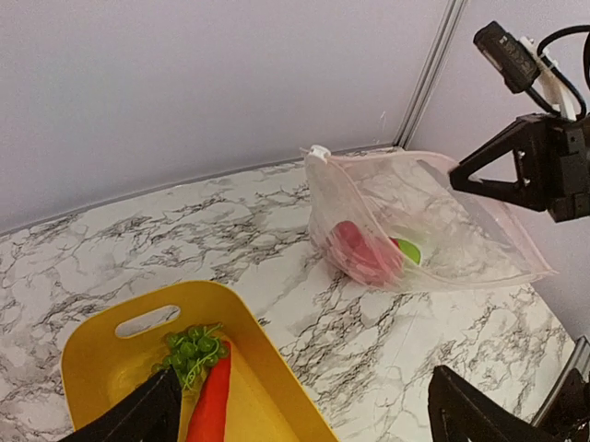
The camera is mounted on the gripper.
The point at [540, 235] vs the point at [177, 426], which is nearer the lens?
The point at [177, 426] is in front.
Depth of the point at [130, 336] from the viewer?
31.1cm or so.
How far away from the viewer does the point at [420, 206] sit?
Its depth is about 25.7cm.
